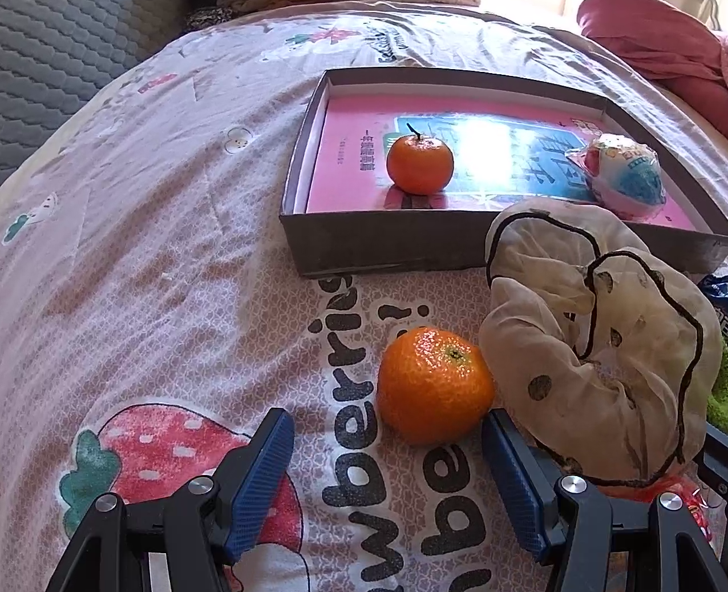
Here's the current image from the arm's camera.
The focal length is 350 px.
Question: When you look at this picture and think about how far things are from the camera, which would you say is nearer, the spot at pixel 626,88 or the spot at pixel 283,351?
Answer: Of the two, the spot at pixel 626,88 and the spot at pixel 283,351, the one nearest the camera is the spot at pixel 283,351.

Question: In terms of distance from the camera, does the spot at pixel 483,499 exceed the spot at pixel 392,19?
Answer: nope

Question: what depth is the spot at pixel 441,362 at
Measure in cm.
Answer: The z-distance from the camera to the spot at pixel 441,362 is 10.7 cm.

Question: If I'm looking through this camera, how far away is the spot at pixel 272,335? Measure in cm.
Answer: The spot at pixel 272,335 is at a depth of 14.5 cm.

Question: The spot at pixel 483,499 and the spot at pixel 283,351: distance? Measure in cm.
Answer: The straight-line distance between the spot at pixel 483,499 and the spot at pixel 283,351 is 9.5 cm.

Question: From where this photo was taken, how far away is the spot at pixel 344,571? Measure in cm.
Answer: The range from the camera to the spot at pixel 344,571 is 9.0 cm.

